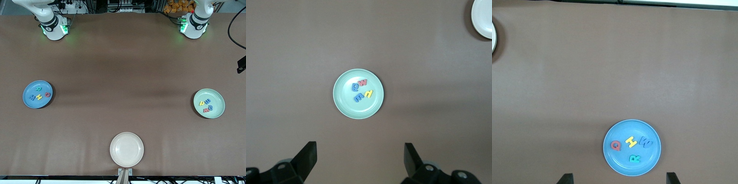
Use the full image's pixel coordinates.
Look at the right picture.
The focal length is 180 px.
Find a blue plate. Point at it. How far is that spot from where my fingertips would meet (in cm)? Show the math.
Where the fingertips would meet: pixel (620, 176), depth ≈ 16.4 cm
Blue plate: pixel (622, 163), depth ≈ 63.3 cm
Ahead = object depth - fingertip depth = 63.3 - 16.4 = 46.9 cm
Right of the fingertips ≈ -2.3 cm
Down from the fingertips ≈ 12.5 cm
Distance = √(ahead² + right² + down²) = √(46.9² + (-2.3)² + 12.5²) = 48.6 cm
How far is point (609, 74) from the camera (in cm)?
62.7
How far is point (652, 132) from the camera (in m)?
0.620
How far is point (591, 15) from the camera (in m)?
0.621
